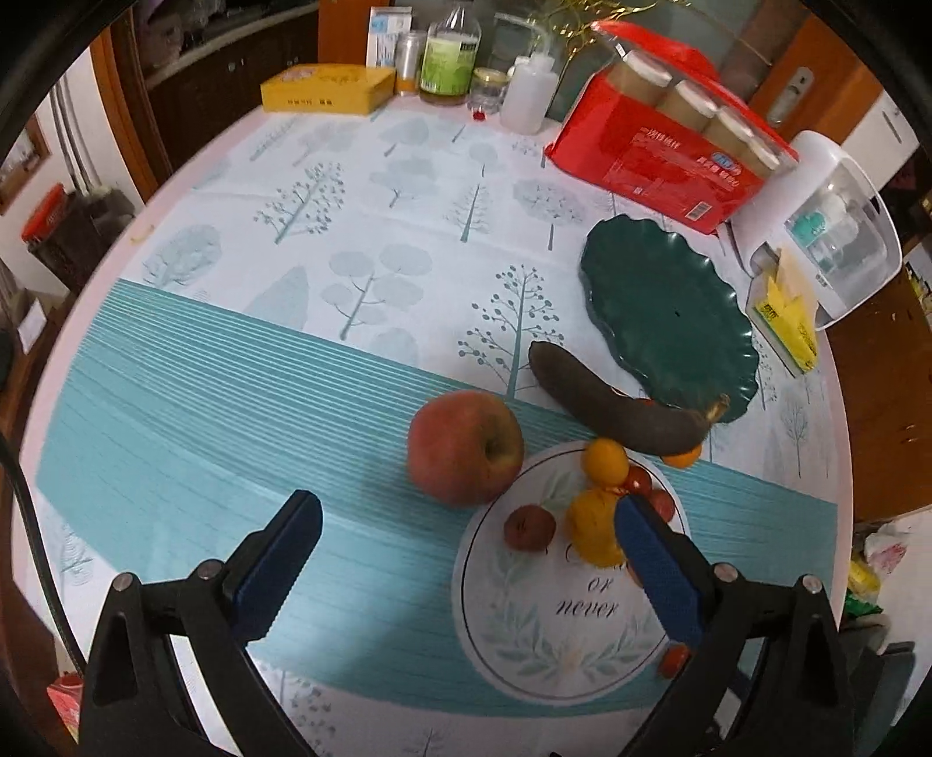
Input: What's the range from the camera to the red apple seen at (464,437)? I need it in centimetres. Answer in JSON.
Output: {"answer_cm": 18.2}
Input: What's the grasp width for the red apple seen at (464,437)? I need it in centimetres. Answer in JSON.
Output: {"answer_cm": 6.5}
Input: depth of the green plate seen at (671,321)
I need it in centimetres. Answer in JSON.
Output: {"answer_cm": 31.8}
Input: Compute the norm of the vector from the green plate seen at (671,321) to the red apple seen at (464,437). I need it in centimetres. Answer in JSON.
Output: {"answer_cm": 27.0}
